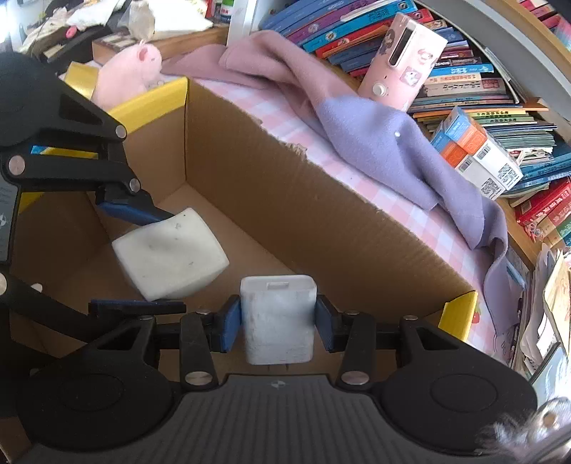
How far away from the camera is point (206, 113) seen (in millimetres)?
165

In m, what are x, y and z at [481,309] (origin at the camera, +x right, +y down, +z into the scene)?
(0.264, 0.091, 0.261)

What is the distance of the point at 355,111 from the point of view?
0.286 meters

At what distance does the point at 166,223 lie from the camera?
0.131 m

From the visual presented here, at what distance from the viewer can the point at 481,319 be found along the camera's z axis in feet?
0.833

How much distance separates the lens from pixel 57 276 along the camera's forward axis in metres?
0.163

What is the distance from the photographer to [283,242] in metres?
0.207

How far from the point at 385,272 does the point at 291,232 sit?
73 mm

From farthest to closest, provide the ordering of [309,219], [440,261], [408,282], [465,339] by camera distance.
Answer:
[309,219]
[408,282]
[440,261]
[465,339]

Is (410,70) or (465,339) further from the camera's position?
(410,70)

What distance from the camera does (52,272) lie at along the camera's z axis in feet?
0.507

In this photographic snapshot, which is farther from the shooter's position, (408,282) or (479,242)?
(479,242)

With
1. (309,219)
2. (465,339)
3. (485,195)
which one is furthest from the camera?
(485,195)

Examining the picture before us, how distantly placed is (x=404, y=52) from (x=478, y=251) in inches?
11.58

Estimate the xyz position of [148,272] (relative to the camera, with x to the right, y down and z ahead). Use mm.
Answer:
(-64, 17, 121)

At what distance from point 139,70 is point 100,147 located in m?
0.228

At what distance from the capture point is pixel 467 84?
0.277 m

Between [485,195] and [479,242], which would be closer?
[479,242]

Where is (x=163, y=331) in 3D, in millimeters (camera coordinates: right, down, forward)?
(-40, 33, 85)

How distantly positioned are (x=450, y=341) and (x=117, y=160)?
0.501ft

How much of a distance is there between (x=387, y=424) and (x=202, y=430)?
36 millimetres

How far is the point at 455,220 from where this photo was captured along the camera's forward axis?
0.975ft

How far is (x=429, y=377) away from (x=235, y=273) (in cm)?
17.9
